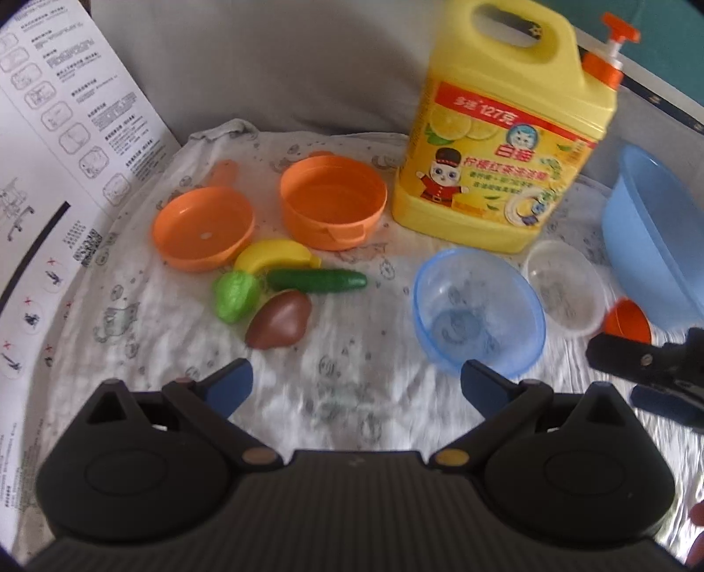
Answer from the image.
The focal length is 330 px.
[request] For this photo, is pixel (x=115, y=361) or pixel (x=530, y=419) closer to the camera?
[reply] pixel (x=530, y=419)
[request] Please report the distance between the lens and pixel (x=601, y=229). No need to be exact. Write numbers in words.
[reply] thirty-four centimetres
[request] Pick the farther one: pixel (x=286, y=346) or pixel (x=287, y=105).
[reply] pixel (x=287, y=105)
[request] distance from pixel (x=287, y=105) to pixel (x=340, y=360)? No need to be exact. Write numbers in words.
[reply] thirty-two centimetres
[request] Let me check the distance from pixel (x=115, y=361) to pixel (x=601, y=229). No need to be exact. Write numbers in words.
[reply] fifty-five centimetres
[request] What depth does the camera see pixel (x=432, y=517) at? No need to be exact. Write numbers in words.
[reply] four centimetres
